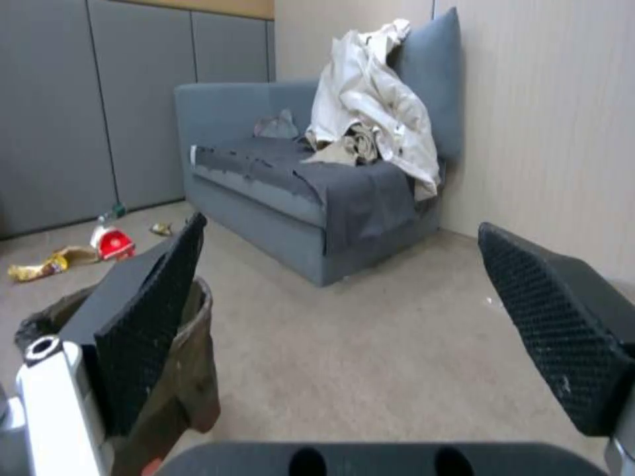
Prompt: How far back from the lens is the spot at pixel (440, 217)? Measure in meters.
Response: 1.483

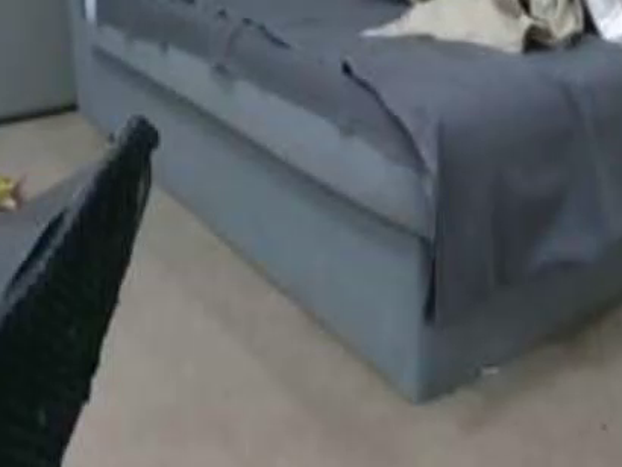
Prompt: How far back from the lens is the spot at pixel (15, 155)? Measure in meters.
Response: 1.679

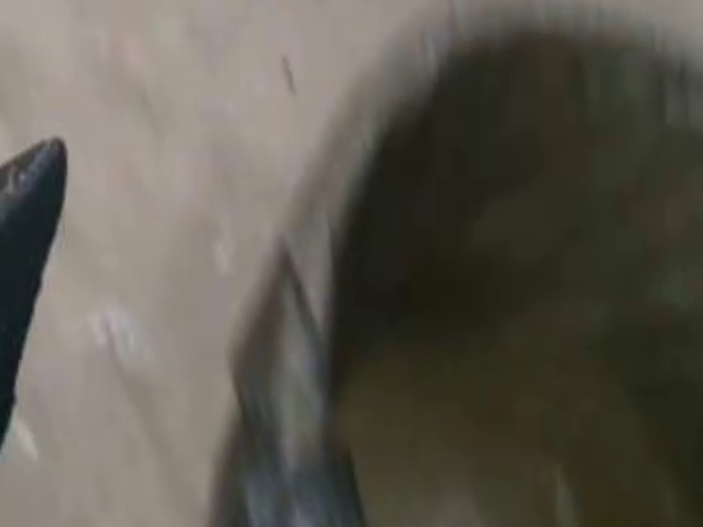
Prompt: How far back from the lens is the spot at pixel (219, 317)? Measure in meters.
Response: 0.430

